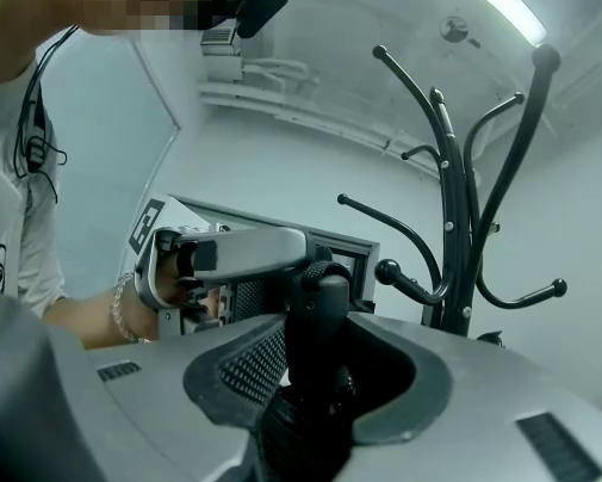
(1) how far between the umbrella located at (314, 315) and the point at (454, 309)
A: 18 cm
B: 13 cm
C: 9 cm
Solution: A
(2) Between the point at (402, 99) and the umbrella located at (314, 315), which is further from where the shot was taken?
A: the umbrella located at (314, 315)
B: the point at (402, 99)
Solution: B
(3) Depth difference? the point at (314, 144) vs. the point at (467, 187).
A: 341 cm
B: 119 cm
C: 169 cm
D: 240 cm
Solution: C
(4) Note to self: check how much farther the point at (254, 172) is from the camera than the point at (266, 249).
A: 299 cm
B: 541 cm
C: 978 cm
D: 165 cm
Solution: D
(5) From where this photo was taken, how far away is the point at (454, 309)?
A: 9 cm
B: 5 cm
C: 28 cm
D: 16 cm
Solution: D
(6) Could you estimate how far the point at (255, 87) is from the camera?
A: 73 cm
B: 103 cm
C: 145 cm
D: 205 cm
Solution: C
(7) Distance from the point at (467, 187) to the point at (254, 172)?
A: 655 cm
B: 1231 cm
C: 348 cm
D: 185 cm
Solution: D
